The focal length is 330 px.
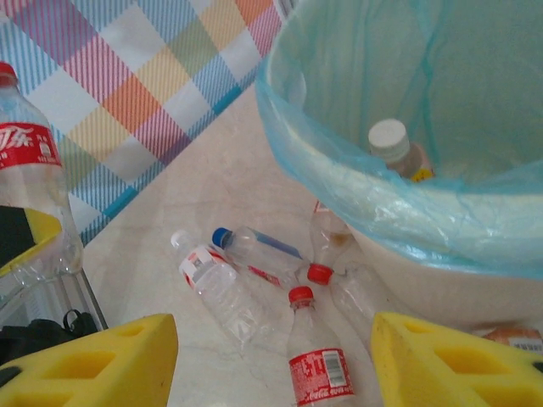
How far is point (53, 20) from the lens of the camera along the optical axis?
1.744ft

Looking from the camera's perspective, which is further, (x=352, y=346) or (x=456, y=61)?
(x=352, y=346)

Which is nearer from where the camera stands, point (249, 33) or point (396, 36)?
point (396, 36)

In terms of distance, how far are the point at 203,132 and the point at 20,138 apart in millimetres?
427

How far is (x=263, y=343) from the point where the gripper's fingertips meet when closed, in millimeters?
373

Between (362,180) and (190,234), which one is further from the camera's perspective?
(190,234)

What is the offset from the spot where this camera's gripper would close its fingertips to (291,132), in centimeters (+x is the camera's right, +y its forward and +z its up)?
(1.2, 9.1, 7.5)

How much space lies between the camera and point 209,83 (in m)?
0.76

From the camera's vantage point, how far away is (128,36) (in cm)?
60.8

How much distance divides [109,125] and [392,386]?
2.335 ft

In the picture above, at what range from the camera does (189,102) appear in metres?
0.75

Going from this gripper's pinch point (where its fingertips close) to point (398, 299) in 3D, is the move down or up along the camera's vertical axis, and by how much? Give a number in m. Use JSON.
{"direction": "down", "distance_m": 0.073}

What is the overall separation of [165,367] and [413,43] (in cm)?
33.0

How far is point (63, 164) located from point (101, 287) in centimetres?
25.3

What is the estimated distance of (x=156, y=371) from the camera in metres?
0.08

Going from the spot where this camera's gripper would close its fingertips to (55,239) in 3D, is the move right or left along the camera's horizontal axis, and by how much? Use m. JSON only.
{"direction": "left", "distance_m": 0.203}

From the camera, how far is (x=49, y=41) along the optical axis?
0.54 m

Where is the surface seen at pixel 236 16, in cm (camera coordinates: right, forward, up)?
(-6.8, 71.7, 40.8)

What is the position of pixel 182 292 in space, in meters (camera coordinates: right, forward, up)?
(-0.135, 0.530, -0.139)

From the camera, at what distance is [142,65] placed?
25.52 inches

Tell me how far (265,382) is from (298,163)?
0.33 meters

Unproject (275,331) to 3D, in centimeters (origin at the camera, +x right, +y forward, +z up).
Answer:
(1.0, 43.7, -16.7)

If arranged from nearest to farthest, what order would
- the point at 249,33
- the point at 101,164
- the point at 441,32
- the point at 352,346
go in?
the point at 441,32 → the point at 352,346 → the point at 101,164 → the point at 249,33

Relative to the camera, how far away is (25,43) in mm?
525

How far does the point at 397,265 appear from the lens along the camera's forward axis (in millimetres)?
246

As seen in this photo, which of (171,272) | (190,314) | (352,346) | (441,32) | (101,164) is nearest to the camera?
(441,32)

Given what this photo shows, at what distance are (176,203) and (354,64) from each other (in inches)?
17.46
